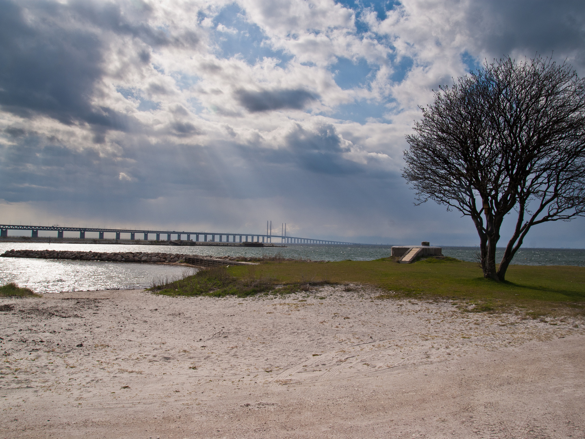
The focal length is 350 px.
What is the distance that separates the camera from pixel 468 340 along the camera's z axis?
802 centimetres

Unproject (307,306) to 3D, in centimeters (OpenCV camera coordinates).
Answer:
(54, 316, 1263)

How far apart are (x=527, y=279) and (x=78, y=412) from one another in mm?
19861

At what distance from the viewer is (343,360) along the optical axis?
6912 mm

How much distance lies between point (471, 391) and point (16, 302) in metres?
15.2

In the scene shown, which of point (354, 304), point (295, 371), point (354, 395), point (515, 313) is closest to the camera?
point (354, 395)

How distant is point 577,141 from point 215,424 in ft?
56.8

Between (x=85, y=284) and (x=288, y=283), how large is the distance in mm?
16325

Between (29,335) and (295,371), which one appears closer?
(295,371)

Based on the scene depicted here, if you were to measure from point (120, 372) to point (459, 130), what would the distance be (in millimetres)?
16142

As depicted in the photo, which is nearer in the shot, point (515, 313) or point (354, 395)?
point (354, 395)

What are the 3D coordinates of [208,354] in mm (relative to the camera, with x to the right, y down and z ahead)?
(-1814, 2902, 7519)

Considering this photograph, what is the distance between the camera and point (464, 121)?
1597 centimetres

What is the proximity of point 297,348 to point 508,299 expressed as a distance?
355 inches

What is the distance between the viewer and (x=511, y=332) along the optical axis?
28.2 feet

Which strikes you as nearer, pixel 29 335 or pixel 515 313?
pixel 29 335

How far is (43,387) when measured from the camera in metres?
5.51

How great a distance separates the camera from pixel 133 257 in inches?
2281

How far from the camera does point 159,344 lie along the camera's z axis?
821cm

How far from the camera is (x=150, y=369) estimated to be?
255 inches

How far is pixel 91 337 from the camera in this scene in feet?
28.3

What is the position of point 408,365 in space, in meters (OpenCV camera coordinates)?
(2.14, 2.70, 6.46)

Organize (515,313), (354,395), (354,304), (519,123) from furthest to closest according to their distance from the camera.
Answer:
(519,123) → (354,304) → (515,313) → (354,395)
